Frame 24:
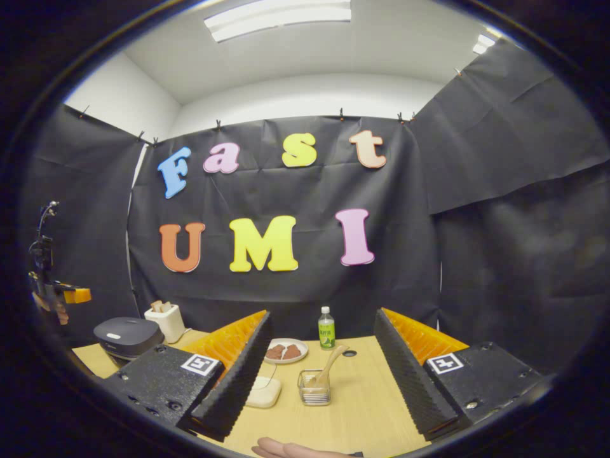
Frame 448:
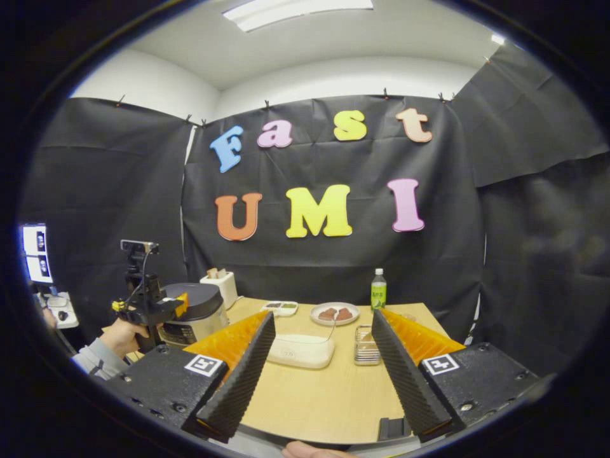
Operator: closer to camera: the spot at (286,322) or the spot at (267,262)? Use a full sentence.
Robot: Of the spot at (286,322) and the spot at (267,262), nearest the camera position is the spot at (286,322).
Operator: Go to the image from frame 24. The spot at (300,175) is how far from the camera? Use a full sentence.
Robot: Along the camera's viewing axis, the spot at (300,175) is 1085mm out.
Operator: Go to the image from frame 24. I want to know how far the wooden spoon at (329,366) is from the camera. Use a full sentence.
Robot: Relative to the camera, the wooden spoon at (329,366) sits at a depth of 415mm.
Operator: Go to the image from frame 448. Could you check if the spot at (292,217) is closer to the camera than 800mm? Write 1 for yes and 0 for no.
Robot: 0
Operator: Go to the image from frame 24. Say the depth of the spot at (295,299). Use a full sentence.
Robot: In camera coordinates, the spot at (295,299) has a depth of 924mm.
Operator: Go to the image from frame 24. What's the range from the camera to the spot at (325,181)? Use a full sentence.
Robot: The spot at (325,181) sits 1067mm from the camera.
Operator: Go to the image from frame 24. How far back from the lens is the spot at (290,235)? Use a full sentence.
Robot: The estimated depth of the spot at (290,235) from the camera is 1010mm.
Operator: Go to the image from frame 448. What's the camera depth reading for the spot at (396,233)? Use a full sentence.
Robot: The distance from the camera to the spot at (396,233) comes out to 937mm.
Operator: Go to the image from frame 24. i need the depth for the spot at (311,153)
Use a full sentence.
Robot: The spot at (311,153) sits 1114mm from the camera.
